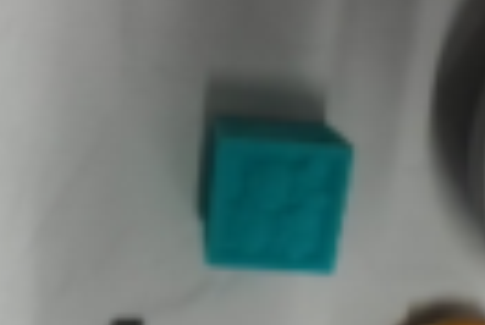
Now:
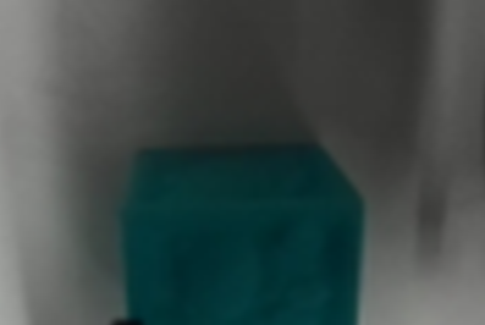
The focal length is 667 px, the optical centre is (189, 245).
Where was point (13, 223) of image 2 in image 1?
[128, 152]
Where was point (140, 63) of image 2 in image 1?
[223, 60]
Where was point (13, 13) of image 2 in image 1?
[151, 22]
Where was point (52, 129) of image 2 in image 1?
[162, 95]
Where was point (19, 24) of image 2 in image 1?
[153, 29]
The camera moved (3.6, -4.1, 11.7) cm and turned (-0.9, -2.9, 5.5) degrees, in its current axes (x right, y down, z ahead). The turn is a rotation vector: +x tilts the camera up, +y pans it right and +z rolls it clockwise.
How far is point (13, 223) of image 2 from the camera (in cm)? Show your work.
Match in image 1: (128, 152)
Lens distortion: small
Without the rotation = (128, 152) rotated by (0.9, 2.9, -5.5) degrees = (153, 146)
Shift in x = 153 - 13 = 140 px
Pixels from centre = 153 - 189 = -36 px
Depth = (focal length * move right - pixels from centre * move ahead) / shift = (667 * 3.6 - (-36) * 11.7) / 140 = (2401.2 - (-421.2)) / 140 = 2822.4 / 140 = 20.2 cm
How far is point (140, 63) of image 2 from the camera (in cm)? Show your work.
Match in image 1: (223, 60)
Lens distortion: small
Without the rotation = (223, 60) rotated by (0.9, 2.9, -5.5) degrees = (239, 44)
Shift in x = 239 - 140 = 99 px
Pixels from centre = 239 - 189 = 50 px
Depth = (focal length * move right - pixels from centre * move ahead) / shift = (667 * 3.6 - 50 * 11.7) / 99 = (2401.2 - 585) / 99 = 1816.2 / 99 = 18.3 cm
